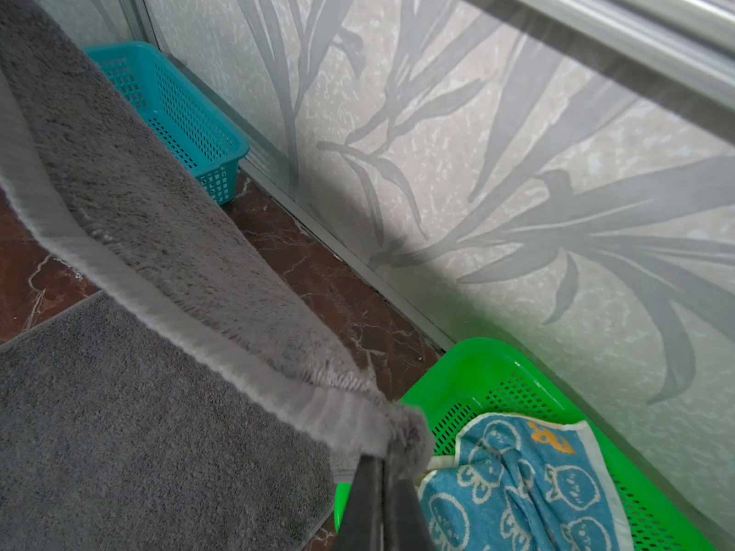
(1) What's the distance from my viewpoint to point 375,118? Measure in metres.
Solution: 0.374
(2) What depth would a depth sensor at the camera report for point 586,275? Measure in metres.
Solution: 0.300
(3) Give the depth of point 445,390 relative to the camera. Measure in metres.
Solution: 0.386
